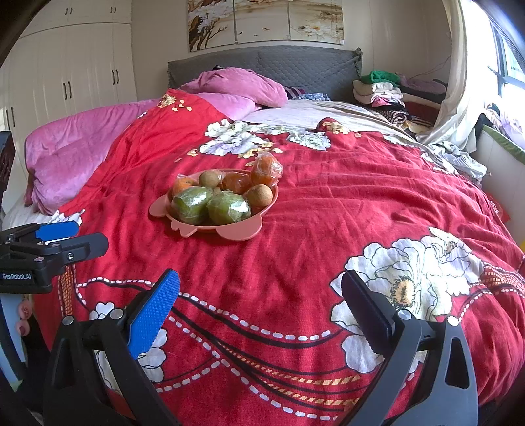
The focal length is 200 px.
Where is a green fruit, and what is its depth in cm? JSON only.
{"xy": [228, 207], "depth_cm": 20.6}
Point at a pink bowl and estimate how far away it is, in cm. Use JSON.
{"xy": [245, 229], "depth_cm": 19.5}
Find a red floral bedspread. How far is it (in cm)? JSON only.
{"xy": [259, 340], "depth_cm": 11.9}
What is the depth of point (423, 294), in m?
0.117
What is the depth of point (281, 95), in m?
1.007
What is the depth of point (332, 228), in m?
0.191
